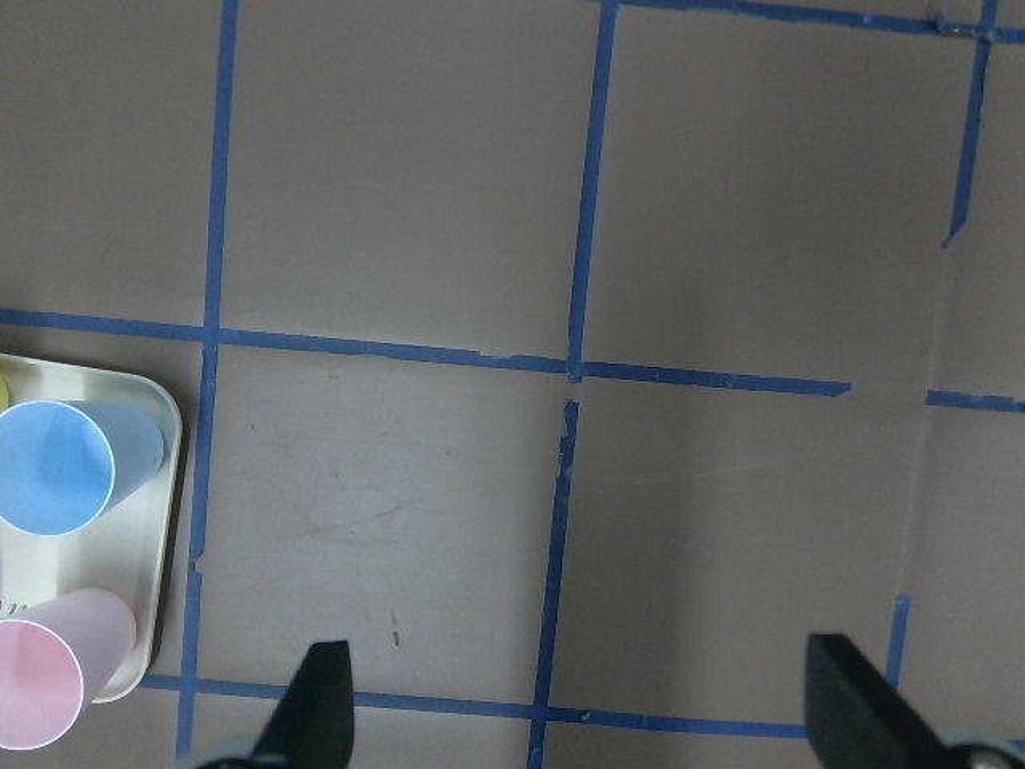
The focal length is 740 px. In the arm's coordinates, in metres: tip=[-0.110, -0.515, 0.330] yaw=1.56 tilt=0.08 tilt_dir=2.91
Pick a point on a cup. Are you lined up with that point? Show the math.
Cup: at (66, 644)
Where the gripper would land: (532, 454)
Offset right in the picture ≈ -0.266 m
Offset up in the picture ≈ -0.090 m
Picture right, in the arm's axes = (cos(yaw), sin(yaw)) = (cos(1.56), sin(1.56)) = (0.011, 1.000)
Picture up, in the arm's axes = (-sin(yaw), cos(yaw)) = (-1.000, 0.011)
Move = offset right × picture right + offset up × picture up = -0.266 × (0.011, 1.000) + (-0.090) × (-1.000, 0.011) = (0.087, -0.267) m
Target = tip + move = (-0.110, -0.515) + (0.087, -0.267) = (-0.023, -0.782) m
Distance to move = √(0.087² + (-0.267)²) = 0.281 m
Lined up (within 0.02 m)? 0.281 ≥ 0.02, so no
